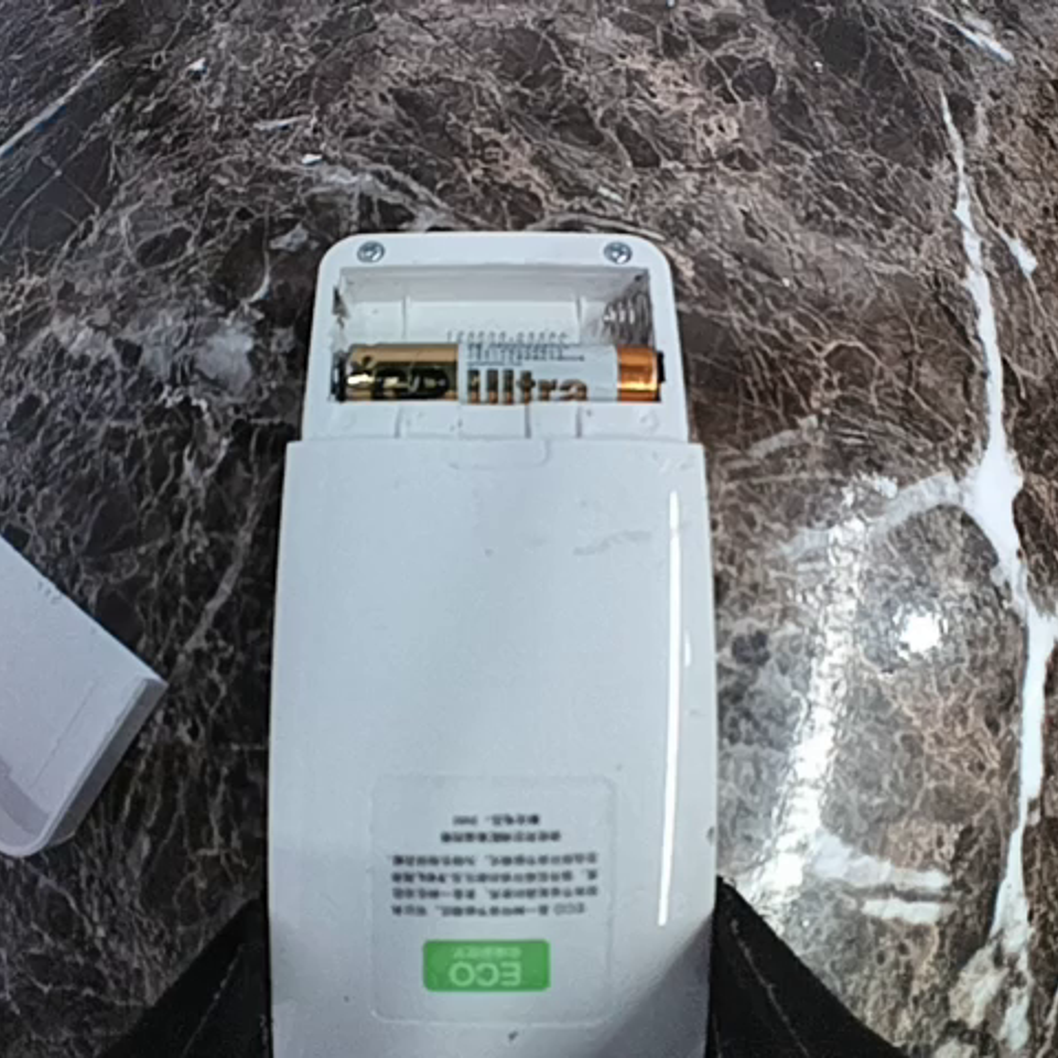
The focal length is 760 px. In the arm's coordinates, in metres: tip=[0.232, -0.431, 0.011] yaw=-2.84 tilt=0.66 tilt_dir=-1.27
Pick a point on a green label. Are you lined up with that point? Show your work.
Green label: at (457, 964)
Where the gripper would land if lowered vertically: (488, 932)
Offset right in the image ≈ -0.004 m
Offset up in the image ≈ 0.000 m
Image right, in the arm's axes = (cos(yaw), sin(yaw)) = (cos(-2.84), sin(-2.84)) = (-0.955, -0.297)
Image up, in the arm's axes = (-sin(yaw), cos(yaw)) = (0.297, -0.955)
Move = offset right × image right + offset up × image up = -0.004 × (-0.955, -0.297) + 0.000 × (0.297, -0.955) = (0.004, 0.001) m
Target = tip + move = (0.232, -0.431) + (0.004, 0.001) = (0.236, -0.430) m
Length of the move = √(0.004² + 0.001²) = 0.004 m
Lined up (within 0.02 m)? 0.004 < 0.02, so yes
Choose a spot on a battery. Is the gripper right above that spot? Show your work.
Battery: at (472, 373)
Where the gripper would land if lowered vertically: (488, 932)
Offset right in the image ≈ -0.001 m
Offset up in the image ≈ 0.076 m
Image right, in the arm's axes = (cos(yaw), sin(yaw)) = (cos(-2.84), sin(-2.84)) = (-0.955, -0.297)
Image up, in the arm's axes = (-sin(yaw), cos(yaw)) = (0.297, -0.955)
Move = offset right × image right + offset up × image up = -0.001 × (-0.955, -0.297) + 0.076 × (0.297, -0.955) = (0.024, -0.072) m
Target = tip + move = (0.232, -0.431) + (0.024, -0.072) = (0.256, -0.503) m
Length of the move = √(0.024² + (-0.072)²) = 0.076 m
Lined up (within 0.02 m)? 0.076 ≥ 0.02, so no
